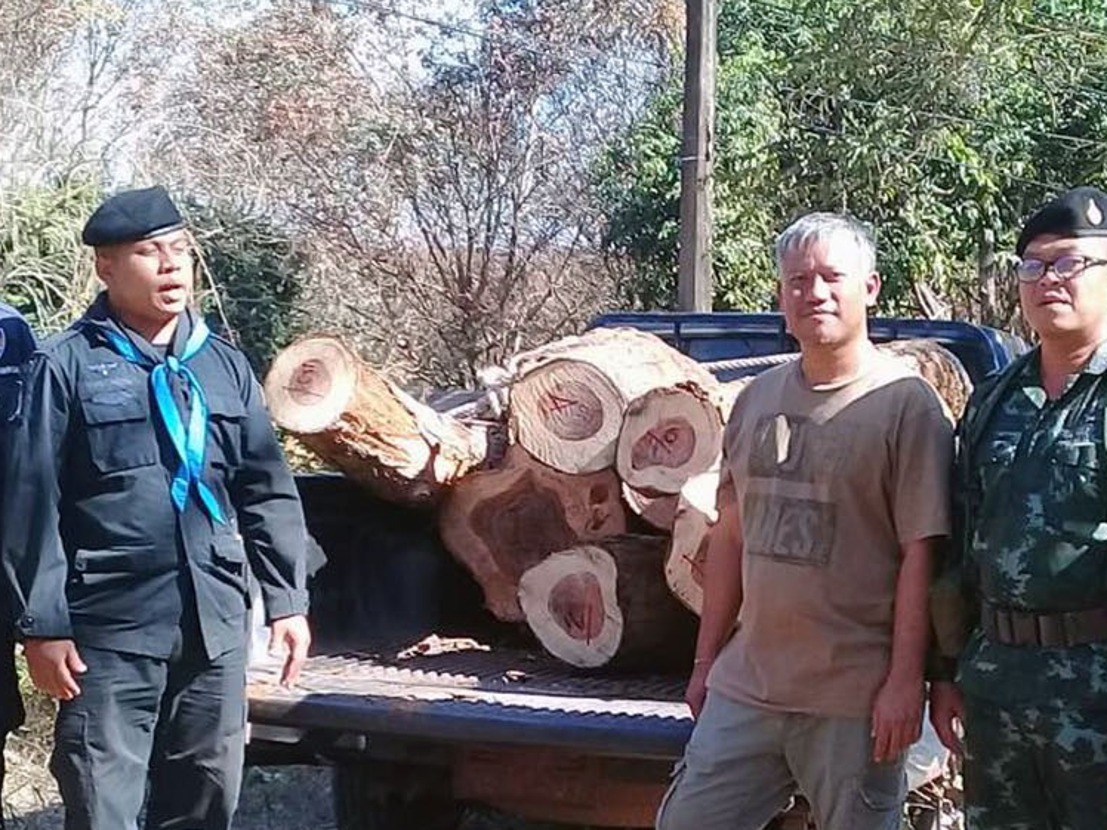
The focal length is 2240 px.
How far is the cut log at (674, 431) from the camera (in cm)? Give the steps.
Edge pixels: (617, 438), (723, 438)
Real size ~ 27.8 cm
Size in pixels = 723 - 617 = 106 px
Distance from the camera = focal length * real size / size in pixels = 2240 * 27.8 / 106 = 587.5 cm
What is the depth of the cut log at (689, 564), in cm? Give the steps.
Edge pixels: (698, 508), (685, 608)
Real size ~ 25.6 cm
Size in pixels = sqrt((698 - 685)**2 + (608 - 508)**2) = 101 px
Distance from the camera = focal length * real size / size in pixels = 2240 * 25.6 / 101 = 567.8 cm
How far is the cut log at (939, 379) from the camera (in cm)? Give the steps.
Edge pixels: (884, 342), (960, 417)
Real size ~ 28.4 cm
Size in pixels = sqrt((960 - 884)**2 + (417 - 342)**2) = 107 px
Distance from the camera = focal length * real size / size in pixels = 2240 * 28.4 / 107 = 594.5 cm
